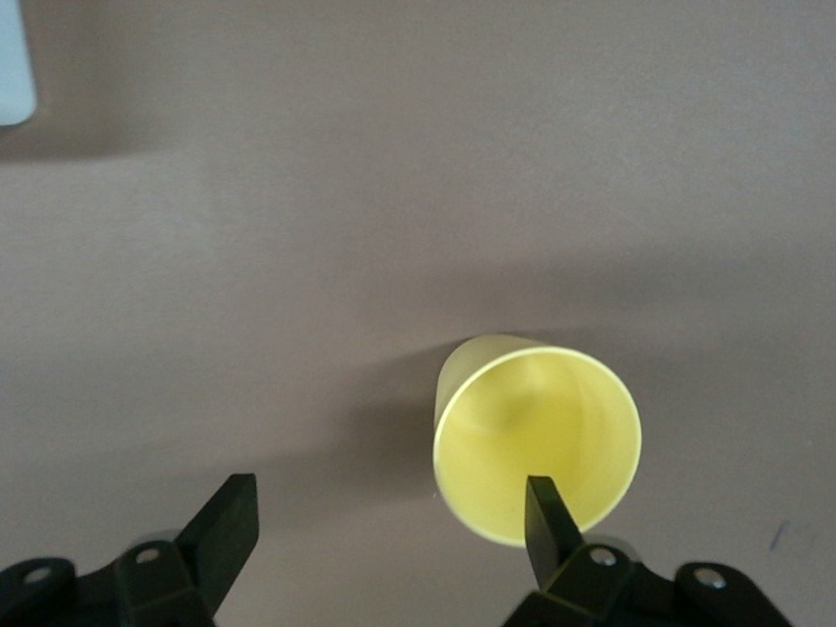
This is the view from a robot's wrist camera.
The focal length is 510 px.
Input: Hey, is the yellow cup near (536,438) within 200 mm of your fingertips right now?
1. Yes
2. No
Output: 1
